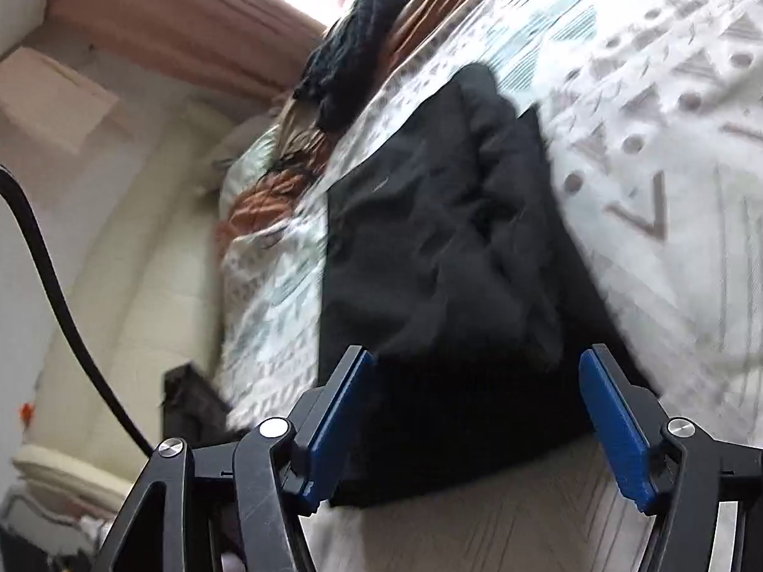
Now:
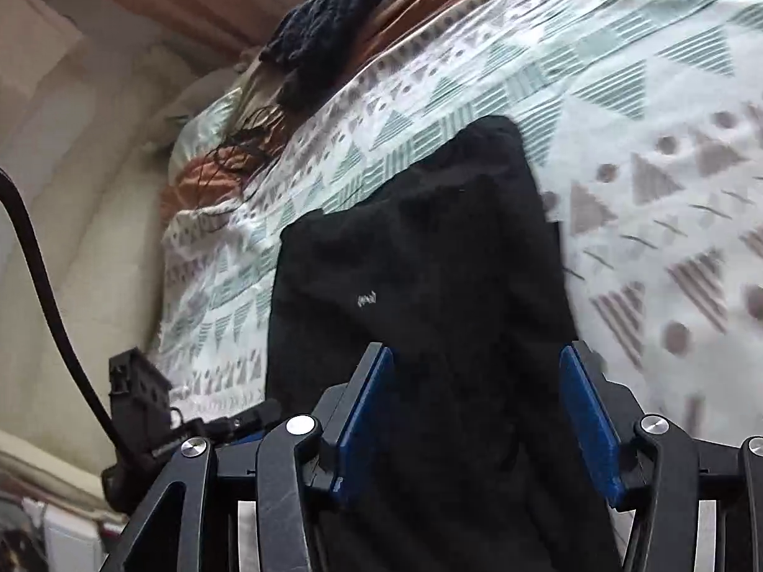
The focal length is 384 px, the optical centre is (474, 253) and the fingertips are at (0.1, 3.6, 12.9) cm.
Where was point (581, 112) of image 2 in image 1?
[552, 49]
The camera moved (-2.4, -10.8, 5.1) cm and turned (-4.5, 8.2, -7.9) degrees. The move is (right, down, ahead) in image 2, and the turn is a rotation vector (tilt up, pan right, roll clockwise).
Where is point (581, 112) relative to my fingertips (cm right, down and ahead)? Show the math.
Same point in image 1: (552, 49)
Lens distortion: too large to triangulate
Depth by eye: about 27.4 cm
Right of the camera: about 8.2 cm
Down from the camera: about -11.0 cm
Offset = (right, down, depth) - fingertips = (8.2, -11.0, 27.4) - (0.1, 3.6, 12.9) = (8.1, -14.6, 14.5) cm
Is that point where the fingertips would close? no
